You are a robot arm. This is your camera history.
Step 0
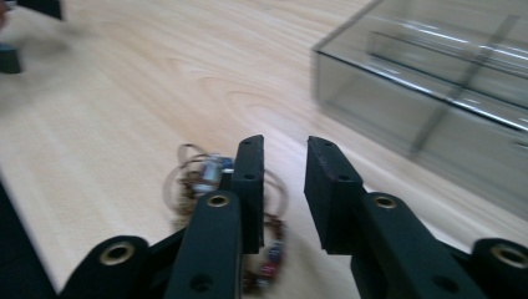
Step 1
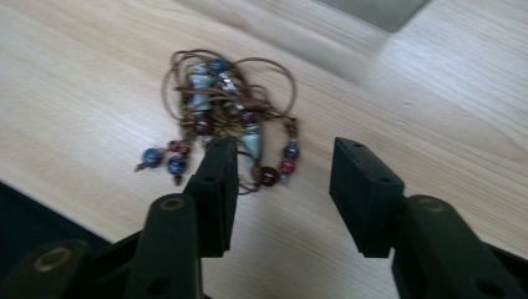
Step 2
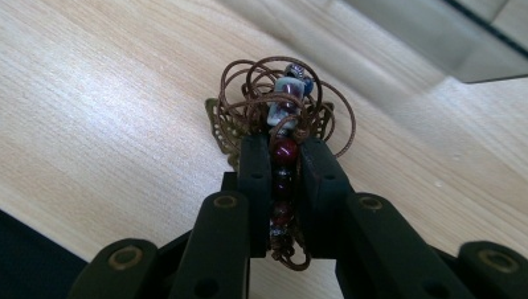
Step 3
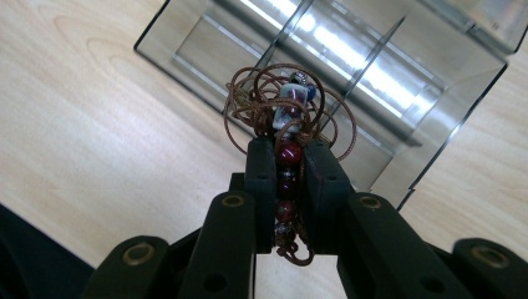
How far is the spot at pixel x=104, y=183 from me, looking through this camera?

20.9 cm

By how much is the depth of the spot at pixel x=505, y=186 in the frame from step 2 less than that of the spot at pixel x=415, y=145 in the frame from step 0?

2.1 cm

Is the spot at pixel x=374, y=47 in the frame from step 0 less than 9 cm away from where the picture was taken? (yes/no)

No

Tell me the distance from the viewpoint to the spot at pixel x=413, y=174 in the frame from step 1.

12.6 cm

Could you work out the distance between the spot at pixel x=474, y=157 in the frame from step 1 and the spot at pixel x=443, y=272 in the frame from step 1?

9.8 cm

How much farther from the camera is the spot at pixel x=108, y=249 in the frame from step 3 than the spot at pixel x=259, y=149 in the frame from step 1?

8.2 cm

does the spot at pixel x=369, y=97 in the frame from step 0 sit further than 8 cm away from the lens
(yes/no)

Yes

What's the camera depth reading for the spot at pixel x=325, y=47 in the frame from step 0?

19.2 cm

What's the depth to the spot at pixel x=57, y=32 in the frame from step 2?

12.0 cm

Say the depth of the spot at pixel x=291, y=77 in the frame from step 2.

9.1 cm

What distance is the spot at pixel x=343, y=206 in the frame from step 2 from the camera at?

7.3 cm

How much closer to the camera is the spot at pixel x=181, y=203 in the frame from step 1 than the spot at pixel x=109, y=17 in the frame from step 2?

4.9 cm

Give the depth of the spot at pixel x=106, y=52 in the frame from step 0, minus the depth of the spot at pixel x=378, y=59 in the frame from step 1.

12.5 cm

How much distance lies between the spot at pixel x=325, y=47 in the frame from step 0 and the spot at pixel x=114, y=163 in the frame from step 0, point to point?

16.0 cm

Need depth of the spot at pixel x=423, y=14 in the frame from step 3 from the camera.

19.7 cm

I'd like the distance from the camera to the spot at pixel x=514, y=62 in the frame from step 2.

8.0 cm

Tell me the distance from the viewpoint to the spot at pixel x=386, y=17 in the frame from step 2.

11.7 cm

